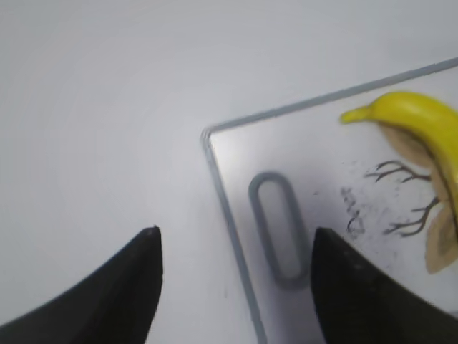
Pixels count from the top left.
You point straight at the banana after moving 14.7 centimeters right and 0.9 centimeters up.
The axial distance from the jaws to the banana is 18.3 centimeters.
